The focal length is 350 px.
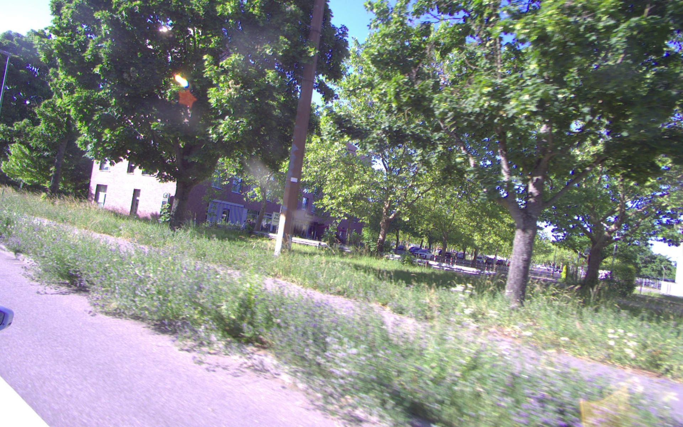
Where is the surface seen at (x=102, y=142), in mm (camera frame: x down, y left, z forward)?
(-2443, 7617, 11127)

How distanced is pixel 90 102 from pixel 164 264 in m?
8.40

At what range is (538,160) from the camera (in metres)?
7.46

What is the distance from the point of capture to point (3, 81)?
2333cm

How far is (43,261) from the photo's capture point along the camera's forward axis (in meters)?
6.11

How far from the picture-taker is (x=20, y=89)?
2463 cm

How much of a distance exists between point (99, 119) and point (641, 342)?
45.4 ft

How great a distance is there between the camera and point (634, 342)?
543 cm

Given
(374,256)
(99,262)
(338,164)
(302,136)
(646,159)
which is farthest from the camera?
(338,164)

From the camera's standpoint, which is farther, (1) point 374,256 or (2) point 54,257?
(1) point 374,256

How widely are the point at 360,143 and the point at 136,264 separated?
16.4 ft

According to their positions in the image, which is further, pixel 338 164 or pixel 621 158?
pixel 338 164

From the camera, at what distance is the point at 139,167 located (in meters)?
12.1

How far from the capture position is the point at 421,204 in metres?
32.6

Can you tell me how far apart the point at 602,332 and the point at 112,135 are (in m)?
12.9

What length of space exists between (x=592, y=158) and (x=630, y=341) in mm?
3614

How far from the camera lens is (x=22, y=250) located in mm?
6302

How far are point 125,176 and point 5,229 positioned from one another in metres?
37.2

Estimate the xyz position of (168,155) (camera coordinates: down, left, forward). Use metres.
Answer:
(-2.66, 7.19, 14.41)

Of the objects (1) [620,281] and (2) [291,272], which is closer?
(2) [291,272]

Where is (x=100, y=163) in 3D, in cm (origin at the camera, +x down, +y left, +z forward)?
(-203, 855, 1236)

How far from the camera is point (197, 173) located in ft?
42.3

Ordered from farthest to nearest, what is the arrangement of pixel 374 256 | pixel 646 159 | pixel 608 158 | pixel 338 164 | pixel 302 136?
1. pixel 338 164
2. pixel 374 256
3. pixel 302 136
4. pixel 608 158
5. pixel 646 159
